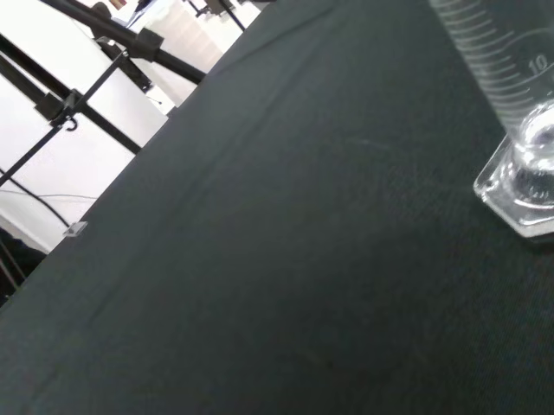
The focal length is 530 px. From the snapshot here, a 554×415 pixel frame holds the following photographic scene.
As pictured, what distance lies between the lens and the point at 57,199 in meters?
2.290

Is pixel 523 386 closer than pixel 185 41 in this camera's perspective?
Yes

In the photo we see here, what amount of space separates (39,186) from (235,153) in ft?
6.853

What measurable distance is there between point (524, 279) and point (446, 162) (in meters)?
0.075

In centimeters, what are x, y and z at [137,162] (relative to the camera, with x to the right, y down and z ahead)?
(-16.0, -5.1, 59.6)

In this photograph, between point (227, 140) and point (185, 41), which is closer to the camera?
point (227, 140)

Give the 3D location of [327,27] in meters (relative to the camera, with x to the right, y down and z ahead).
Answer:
(0.043, -0.163, 0.476)

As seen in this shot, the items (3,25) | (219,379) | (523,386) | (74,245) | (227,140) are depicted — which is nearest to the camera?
(523,386)

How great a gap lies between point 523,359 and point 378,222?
0.300 feet

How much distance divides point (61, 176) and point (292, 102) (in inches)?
83.62

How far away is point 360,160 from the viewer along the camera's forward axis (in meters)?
0.268

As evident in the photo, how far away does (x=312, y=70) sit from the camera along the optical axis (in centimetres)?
41.8

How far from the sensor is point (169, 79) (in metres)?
2.896

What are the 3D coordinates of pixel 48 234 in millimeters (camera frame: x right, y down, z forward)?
(-1002, 115, 2319)

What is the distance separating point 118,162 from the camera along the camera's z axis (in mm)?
2429

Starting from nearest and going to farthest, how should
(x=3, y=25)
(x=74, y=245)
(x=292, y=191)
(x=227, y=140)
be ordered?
1. (x=292, y=191)
2. (x=227, y=140)
3. (x=74, y=245)
4. (x=3, y=25)

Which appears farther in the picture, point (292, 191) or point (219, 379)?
point (292, 191)

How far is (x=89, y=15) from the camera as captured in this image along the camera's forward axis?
68.9cm

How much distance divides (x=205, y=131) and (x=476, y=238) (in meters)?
0.354

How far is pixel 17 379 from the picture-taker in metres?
0.366

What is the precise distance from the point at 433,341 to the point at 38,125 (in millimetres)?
2357

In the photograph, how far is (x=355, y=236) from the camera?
226mm

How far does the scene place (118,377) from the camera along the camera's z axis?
10.89 inches
